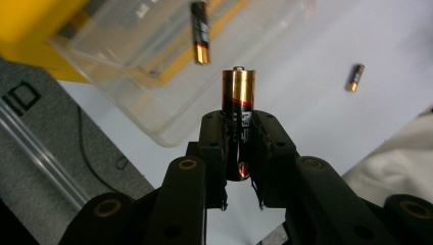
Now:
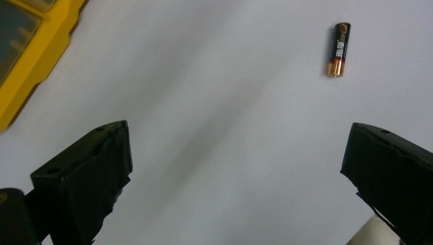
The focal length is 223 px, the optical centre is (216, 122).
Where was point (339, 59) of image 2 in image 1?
[355, 82]
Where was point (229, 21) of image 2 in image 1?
[303, 50]
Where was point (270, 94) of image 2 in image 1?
[315, 93]
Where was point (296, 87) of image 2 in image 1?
[330, 92]
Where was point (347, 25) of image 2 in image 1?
[363, 66]
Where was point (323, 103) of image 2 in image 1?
[341, 103]
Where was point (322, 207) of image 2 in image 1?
[329, 158]
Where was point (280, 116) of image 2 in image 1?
[318, 106]
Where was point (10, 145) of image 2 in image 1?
[161, 94]
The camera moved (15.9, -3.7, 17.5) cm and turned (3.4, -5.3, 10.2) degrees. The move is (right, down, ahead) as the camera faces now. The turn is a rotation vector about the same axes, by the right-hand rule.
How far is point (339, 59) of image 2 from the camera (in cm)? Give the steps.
In image 1: (355, 82)
Lens distortion: small
With the camera's turn undone = (355, 82) rotated by (-3.4, 5.3, -10.2) degrees = (375, 66)
Shift in x = 375 - 339 = 36 px
Pixels from centre = 375 - 216 = 159 px
Depth = (focal length * move right - pixels from centre * move ahead) / shift = (223 * 15.9 - 159 * 17.5) / 36 = (3545.7 - 2782.5) / 36 = 763.2 / 36 = 21.2 cm
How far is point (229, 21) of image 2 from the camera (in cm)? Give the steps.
In image 1: (303, 50)
Lens distortion: small
With the camera's turn undone = (303, 50) rotated by (-3.4, 5.3, -10.2) degrees = (312, 46)
Shift in x = 312 - 229 = 83 px
Pixels from centre = 312 - 216 = 96 px
Depth = (focal length * move right - pixels from centre * move ahead) / shift = (223 * 15.9 - 96 * 17.5) / 83 = (3545.7 - 1680) / 83 = 1865.7 / 83 = 22.5 cm
